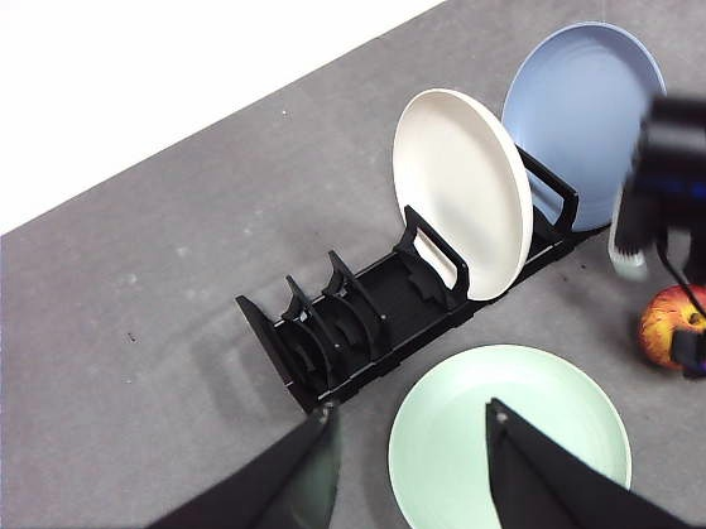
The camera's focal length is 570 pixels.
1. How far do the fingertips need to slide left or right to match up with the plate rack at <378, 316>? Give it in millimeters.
33 mm left
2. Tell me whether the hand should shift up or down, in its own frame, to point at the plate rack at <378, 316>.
down
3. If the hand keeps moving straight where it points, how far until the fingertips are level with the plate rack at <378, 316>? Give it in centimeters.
~37.6 cm
